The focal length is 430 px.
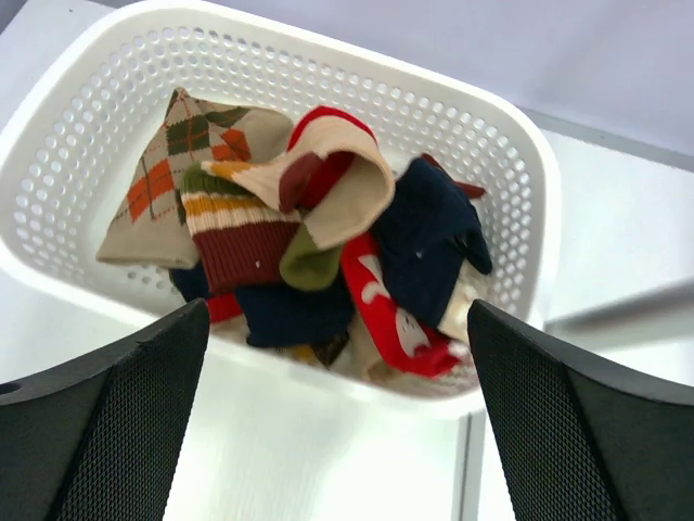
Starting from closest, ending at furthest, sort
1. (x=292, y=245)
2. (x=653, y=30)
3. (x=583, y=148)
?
1. (x=292, y=245)
2. (x=653, y=30)
3. (x=583, y=148)

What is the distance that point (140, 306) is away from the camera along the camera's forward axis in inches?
12.20

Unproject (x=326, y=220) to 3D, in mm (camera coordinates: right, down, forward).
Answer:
(-12, -24, 249)

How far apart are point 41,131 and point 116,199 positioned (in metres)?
0.07

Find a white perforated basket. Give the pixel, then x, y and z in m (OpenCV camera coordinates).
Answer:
(510,163), at (0.125, -0.076, 0.326)

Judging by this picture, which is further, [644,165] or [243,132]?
[644,165]

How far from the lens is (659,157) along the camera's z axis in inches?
17.28

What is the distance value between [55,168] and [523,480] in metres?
0.34

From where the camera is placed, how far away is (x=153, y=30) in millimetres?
323

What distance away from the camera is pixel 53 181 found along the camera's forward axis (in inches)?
11.57

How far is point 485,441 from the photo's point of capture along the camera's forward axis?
0.951 feet

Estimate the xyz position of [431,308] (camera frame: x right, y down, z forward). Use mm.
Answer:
(54, 30, 279)

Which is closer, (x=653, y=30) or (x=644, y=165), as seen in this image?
(x=653, y=30)

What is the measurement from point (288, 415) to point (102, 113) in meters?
0.27

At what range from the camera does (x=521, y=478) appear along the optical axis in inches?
4.29

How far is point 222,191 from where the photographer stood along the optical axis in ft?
0.88

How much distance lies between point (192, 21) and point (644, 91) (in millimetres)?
407

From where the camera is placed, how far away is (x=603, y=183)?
0.41 meters
